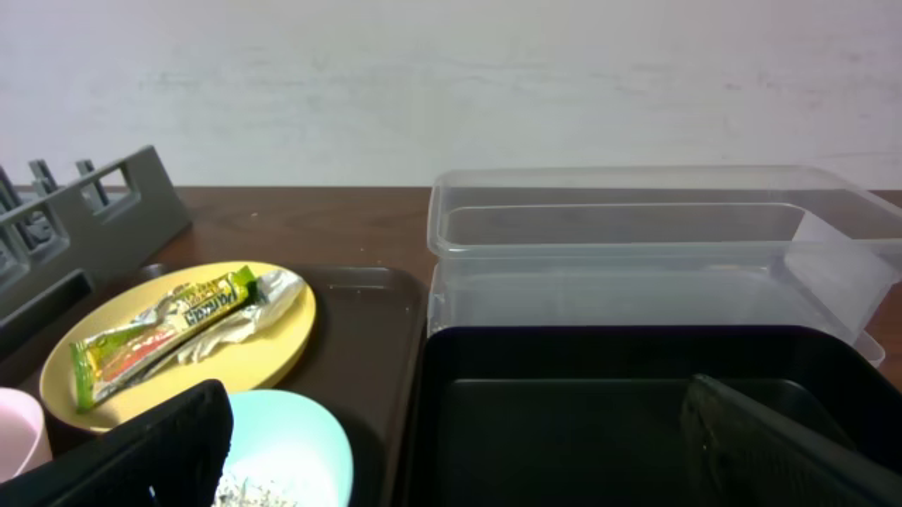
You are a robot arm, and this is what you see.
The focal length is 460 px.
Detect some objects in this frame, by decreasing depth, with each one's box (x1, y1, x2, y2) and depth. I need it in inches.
snack bar wrapper: [142, 269, 306, 379]; 14.2 in
yellow plate: [39, 262, 316, 432]; 13.3 in
brown tray: [0, 265, 426, 506]; 13.3 in
snack bar wrapper: [70, 266, 255, 411]; 12.5 in
black plastic bin: [403, 327, 902, 507]; 11.6 in
clear plastic container: [428, 168, 902, 363]; 11.2 in
light blue bowl: [224, 390, 354, 507]; 10.0 in

